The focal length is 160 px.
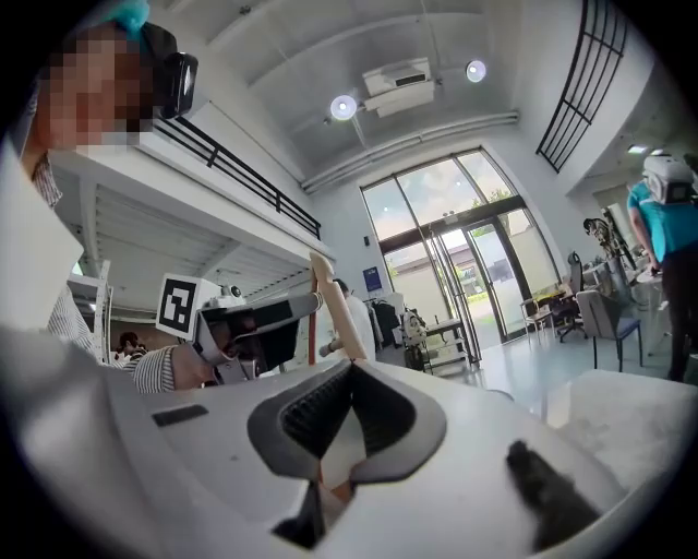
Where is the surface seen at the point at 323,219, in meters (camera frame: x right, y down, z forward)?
(-0.784, -1.514, 4.016)

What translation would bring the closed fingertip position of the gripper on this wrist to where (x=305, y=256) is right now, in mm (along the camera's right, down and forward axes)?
(-811, -451, 2606)

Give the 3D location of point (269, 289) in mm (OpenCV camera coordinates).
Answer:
(-2273, 280, 4158)

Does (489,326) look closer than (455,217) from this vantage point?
Yes

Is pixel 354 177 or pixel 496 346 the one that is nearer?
pixel 496 346

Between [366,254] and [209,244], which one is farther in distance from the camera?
[366,254]

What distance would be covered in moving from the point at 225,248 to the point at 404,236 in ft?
10.892

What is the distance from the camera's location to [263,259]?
9.335 ft

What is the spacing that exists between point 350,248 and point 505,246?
3297 mm

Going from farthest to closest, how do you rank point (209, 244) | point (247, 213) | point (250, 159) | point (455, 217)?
point (455, 217) → point (250, 159) → point (209, 244) → point (247, 213)

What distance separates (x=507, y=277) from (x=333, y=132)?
526.3 centimetres

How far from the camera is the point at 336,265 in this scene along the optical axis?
3.623m

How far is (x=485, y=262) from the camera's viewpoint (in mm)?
2758

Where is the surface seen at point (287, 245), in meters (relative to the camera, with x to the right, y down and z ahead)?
(-0.987, -0.508, 2.308)

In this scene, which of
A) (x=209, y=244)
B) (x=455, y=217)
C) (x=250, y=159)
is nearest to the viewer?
(x=209, y=244)

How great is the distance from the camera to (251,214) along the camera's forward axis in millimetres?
1764

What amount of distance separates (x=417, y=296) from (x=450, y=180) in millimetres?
2945

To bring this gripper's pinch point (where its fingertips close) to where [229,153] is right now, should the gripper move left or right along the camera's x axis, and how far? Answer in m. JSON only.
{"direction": "left", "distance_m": 1.847}

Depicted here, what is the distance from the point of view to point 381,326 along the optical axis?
107.72 inches

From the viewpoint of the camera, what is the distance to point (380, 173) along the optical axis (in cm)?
378.5

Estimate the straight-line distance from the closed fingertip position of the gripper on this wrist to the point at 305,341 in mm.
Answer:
3301

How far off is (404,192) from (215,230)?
3.854m

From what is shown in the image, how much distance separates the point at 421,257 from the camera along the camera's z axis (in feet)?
10.709

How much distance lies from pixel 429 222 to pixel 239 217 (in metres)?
3.462

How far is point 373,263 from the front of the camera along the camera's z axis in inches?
130.99

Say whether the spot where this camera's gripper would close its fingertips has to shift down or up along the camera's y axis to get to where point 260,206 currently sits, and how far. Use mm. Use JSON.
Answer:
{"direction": "up", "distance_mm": 975}

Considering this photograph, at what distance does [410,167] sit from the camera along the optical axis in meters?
3.711
